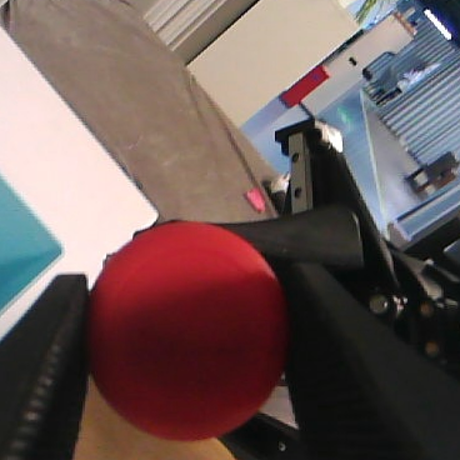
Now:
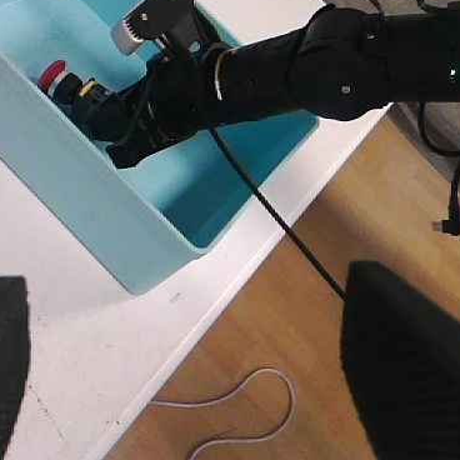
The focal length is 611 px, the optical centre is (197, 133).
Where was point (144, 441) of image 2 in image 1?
out of view
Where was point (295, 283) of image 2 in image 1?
hidden
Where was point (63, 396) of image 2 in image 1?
out of view
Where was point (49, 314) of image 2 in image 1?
out of view
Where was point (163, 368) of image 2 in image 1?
out of view
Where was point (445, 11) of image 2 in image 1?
moved
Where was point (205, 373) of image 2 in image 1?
out of view
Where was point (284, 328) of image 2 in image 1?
out of view
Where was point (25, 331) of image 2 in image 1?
on the gripper
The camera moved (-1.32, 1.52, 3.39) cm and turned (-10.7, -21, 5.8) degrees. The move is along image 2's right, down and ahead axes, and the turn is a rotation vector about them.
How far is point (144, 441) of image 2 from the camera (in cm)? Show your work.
Match in image 1: out of view, so can't triangulate
Estimated depth ≈ 114.2 cm
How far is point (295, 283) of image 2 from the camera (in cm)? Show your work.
Match in image 1: hidden, so can't triangulate
Estimated depth ≈ 154.1 cm
